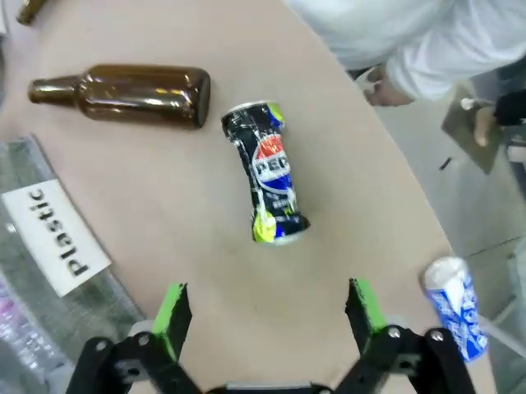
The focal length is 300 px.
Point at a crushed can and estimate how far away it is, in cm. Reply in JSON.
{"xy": [268, 184], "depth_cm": 22.8}
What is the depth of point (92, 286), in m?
0.242
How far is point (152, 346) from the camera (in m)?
0.096
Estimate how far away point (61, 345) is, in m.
0.166
